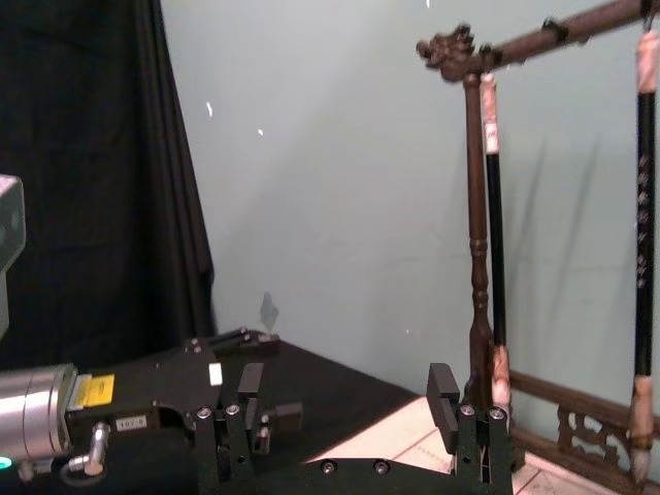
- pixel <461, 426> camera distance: 5.1 inches
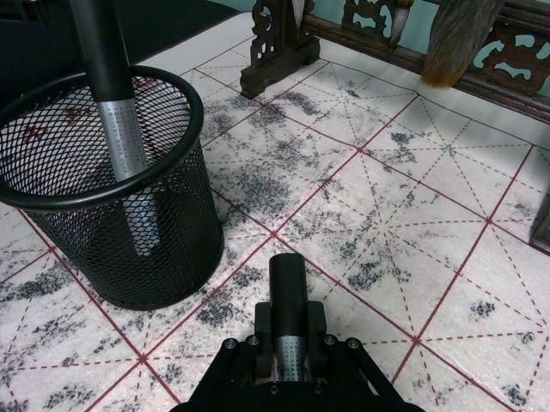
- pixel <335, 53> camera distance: 14.1 inches
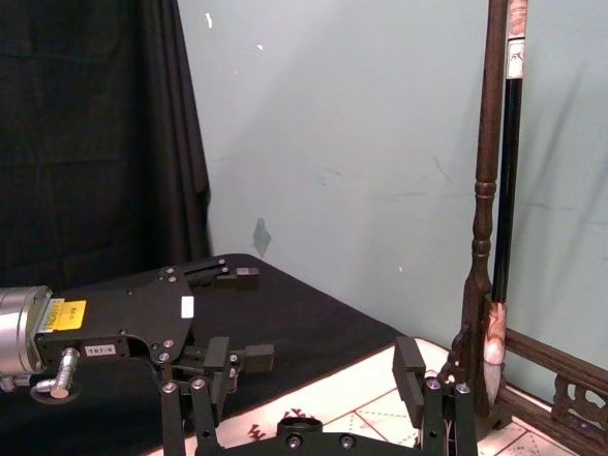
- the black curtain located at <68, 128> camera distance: 29.9 inches
